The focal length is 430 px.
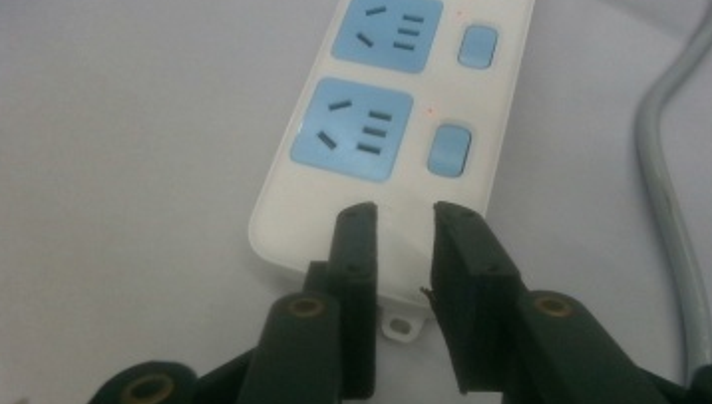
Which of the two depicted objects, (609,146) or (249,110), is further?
(249,110)

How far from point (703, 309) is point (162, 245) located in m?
0.191

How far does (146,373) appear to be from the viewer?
61 mm

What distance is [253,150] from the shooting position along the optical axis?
0.178 meters

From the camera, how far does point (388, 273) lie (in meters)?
0.126

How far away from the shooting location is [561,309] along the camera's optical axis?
6.9 centimetres

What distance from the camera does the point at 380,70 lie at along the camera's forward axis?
5.95 inches

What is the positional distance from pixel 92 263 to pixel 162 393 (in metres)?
0.132

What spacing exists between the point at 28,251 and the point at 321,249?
12.5cm

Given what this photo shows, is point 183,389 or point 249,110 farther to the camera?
point 249,110

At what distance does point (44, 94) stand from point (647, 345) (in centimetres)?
26.3

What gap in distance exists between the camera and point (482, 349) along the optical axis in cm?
7.6

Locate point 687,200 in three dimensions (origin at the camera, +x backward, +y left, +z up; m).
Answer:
(-0.153, -0.121, 0.001)

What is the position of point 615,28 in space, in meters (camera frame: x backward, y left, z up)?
(-0.182, -0.111, 0.074)

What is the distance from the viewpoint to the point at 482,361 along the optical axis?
0.076 metres

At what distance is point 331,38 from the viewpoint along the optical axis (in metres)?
0.159

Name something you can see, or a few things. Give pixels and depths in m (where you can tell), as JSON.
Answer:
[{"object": "grey cable", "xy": [673, 200]}, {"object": "power strip", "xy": [394, 120], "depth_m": 0.144}]

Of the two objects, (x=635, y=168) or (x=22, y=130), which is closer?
(x=635, y=168)
